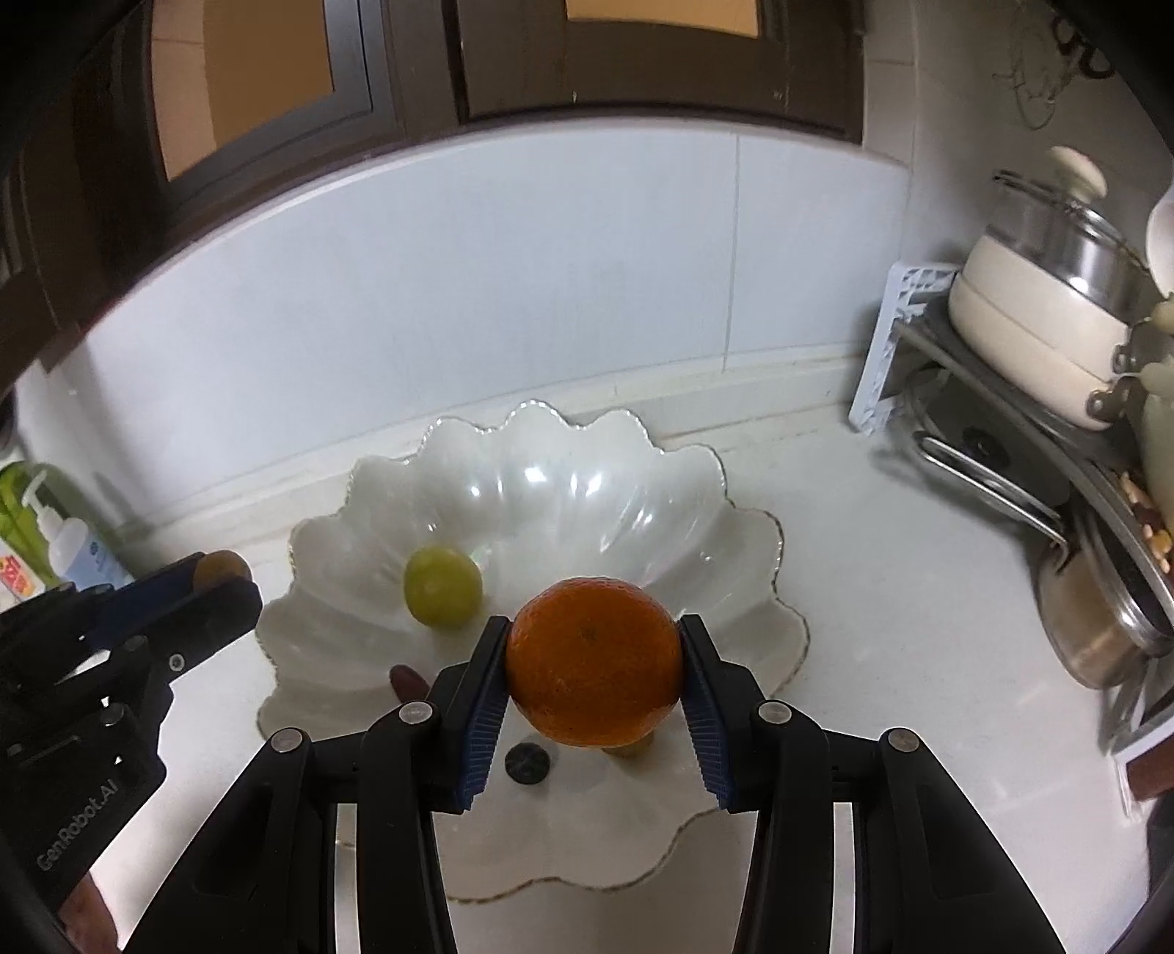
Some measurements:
the big orange span across: 4.1 centimetres.
the white scalloped bowl near column 544, row 498 to the small dark fruit near column 527, row 763 straight line: 17.1 centimetres.
